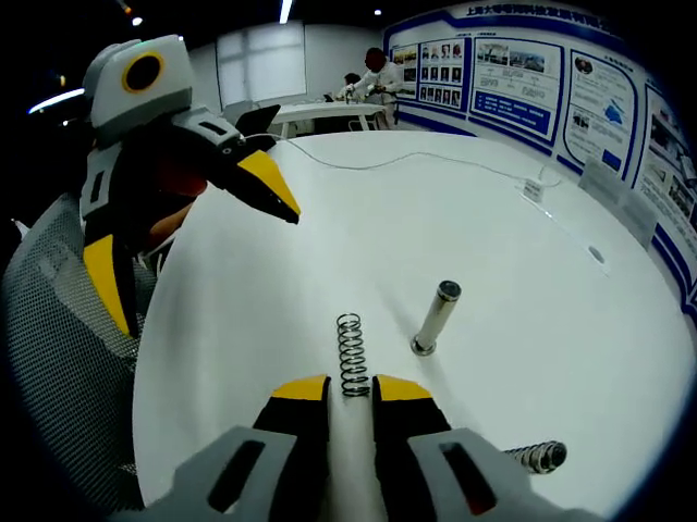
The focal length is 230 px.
Question: Which would the camera see as farther away: the spot at pixel 505,170 or the upright pin located at 436,318?
Answer: spot at pixel 505,170

Question: Compute the depth of the spot at pixel 332,462 in camera coordinates. [centimeters] Just the number.
Answer: 8.8

Question: Calculate the distance from the upright pin located at 436,318 to the spot at pixel 175,384. [centimeters] Just the number.
Answer: 17.5

Question: What depth does the camera see the spot at pixel 482,299 at? [centimeters] Just the number.
Answer: 16.5

Question: What is the depth value of the spot at pixel 351,190? [centimeters] Just the number.
Answer: 29.9

Question: Which of the spot at pixel 297,255 or the spot at pixel 175,384 is the shorter distance from the camera?
Answer: spot at pixel 175,384

Question: At what distance from the camera does the spot at pixel 321,173 appear? [centimeters] Just the number.
Answer: 35.2

